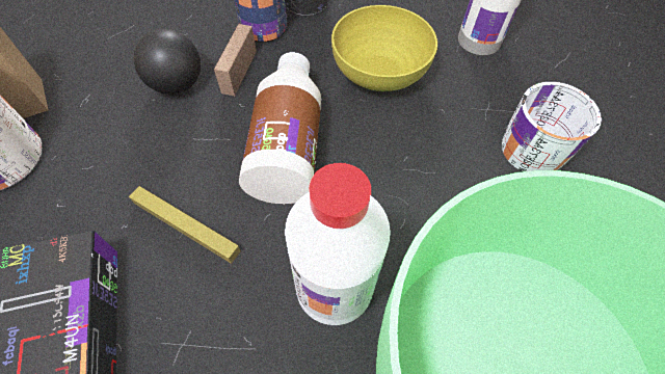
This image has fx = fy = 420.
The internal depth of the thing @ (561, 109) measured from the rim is 5 cm.
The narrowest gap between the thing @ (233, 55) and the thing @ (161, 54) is 2 cm.
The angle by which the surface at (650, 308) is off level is 87 degrees.
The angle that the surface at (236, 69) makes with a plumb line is 1 degree.
